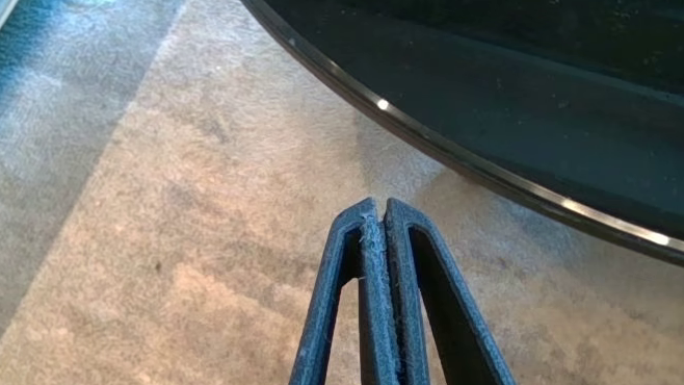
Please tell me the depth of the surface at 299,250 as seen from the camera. 74.8 cm
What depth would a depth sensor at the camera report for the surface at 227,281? 74.3 cm
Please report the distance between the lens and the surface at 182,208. 78.7 cm
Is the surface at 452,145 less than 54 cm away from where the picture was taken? Yes
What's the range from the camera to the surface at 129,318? 73.6 cm
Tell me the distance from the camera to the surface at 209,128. 82.8 cm
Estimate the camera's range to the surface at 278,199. 77.8 cm
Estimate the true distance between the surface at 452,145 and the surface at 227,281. 49.0 cm
